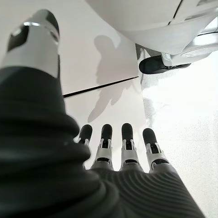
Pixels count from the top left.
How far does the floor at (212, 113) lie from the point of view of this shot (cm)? about 57.7 centimetres
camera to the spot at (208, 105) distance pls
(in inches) about 22.6 inches
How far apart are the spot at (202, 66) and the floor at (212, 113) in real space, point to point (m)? about 0.193 metres
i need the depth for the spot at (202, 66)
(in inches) about 21.6 inches
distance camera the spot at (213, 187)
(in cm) about 63.8 centimetres
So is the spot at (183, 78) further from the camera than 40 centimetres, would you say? yes
